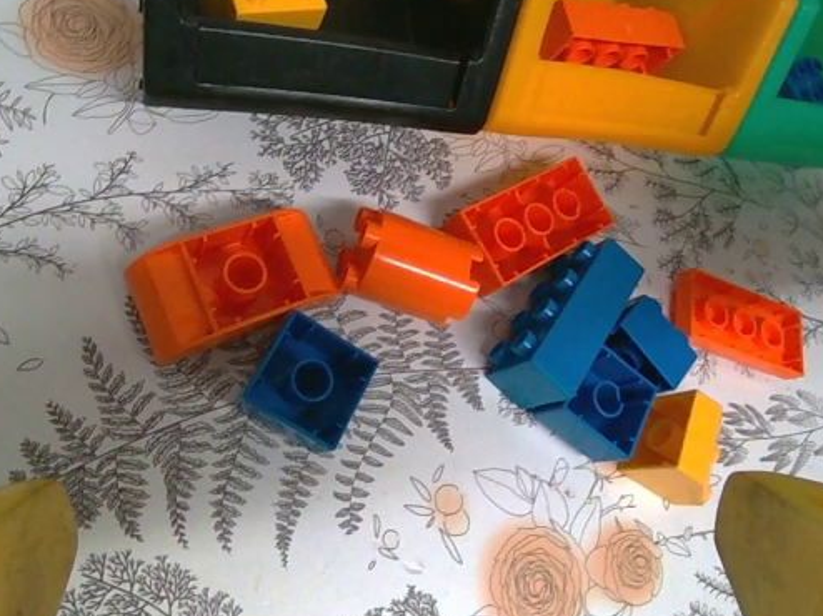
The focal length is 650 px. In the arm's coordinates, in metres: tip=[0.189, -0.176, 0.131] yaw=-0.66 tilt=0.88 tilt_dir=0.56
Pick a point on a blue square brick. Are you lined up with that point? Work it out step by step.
Blue square brick: at (310, 378)
Going straight down, the gripper lands at: (243, 511)
Error right in the picture ~ 0.015 m
Error up in the picture ~ 0.038 m
Picture right, in the arm's axes = (cos(yaw), sin(yaw)) = (cos(-0.66), sin(-0.66)) = (0.790, -0.613)
Picture up, in the arm's axes = (-sin(yaw), cos(yaw)) = (0.613, 0.790)
Move = error right * picture right + error up * picture up = 0.015 * (0.790, -0.613) + 0.038 * (0.613, 0.790) = (0.035, 0.021) m
New position = tip + move = (0.189, -0.176) + (0.035, 0.021) = (0.224, -0.155) m
Distance to move = sqrt(0.035**2 + 0.021**2) = 0.041 m
Lined up (within 0.02 m)? 0.041 >= 0.02, so no
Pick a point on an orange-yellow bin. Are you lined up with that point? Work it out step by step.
Orange-yellow bin: at (627, 110)
Going straight down, the gripper lands at: (243, 511)
Error right in the picture ~ 0.135 m
Error up in the picture ~ 0.148 m
Picture right, in the arm's axes = (cos(yaw), sin(yaw)) = (cos(-0.66), sin(-0.66)) = (0.790, -0.613)
Picture up, in the arm's axes = (-sin(yaw), cos(yaw)) = (0.613, 0.790)
Move = error right * picture right + error up * picture up = 0.135 * (0.790, -0.613) + 0.148 * (0.613, 0.790) = (0.197, 0.034) m
New position = tip + move = (0.189, -0.176) + (0.197, 0.034) = (0.386, -0.142) m
Distance to move = sqrt(0.197**2 + 0.034**2) = 0.200 m
Lined up (within 0.02 m)? 0.200 >= 0.02, so no
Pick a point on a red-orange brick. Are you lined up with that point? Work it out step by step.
Red-orange brick: at (610, 35)
Going straight down, the gripper lands at: (243, 511)
Error right in the picture ~ 0.136 m
Error up in the picture ~ 0.187 m
Picture right, in the arm's axes = (cos(yaw), sin(yaw)) = (cos(-0.66), sin(-0.66)) = (0.790, -0.613)
Picture up, in the arm's axes = (-sin(yaw), cos(yaw)) = (0.613, 0.790)
Move = error right * picture right + error up * picture up = 0.136 * (0.790, -0.613) + 0.187 * (0.613, 0.790) = (0.222, 0.064) m
New position = tip + move = (0.189, -0.176) + (0.222, 0.064) = (0.411, -0.112) m
Distance to move = sqrt(0.222**2 + 0.064**2) = 0.231 m
Lined up (within 0.02 m)? 0.231 >= 0.02, so no
